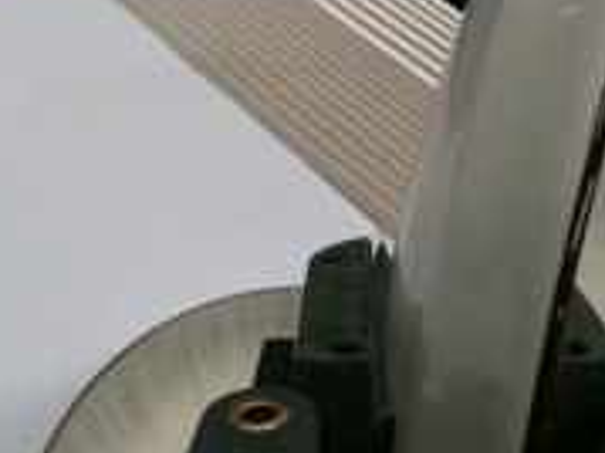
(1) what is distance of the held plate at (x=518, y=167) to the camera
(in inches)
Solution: 2.6 inches
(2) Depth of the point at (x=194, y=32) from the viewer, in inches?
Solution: 17.6 inches
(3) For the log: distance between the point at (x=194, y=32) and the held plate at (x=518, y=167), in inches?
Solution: 15.9 inches
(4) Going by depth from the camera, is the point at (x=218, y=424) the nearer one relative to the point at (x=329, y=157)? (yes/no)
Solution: Yes
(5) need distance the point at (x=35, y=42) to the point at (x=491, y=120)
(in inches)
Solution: 14.5 inches
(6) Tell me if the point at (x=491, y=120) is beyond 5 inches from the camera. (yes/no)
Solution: No
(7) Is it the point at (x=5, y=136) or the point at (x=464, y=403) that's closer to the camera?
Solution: The point at (x=464, y=403)
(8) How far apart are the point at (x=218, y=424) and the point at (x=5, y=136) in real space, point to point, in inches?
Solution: 11.3 inches
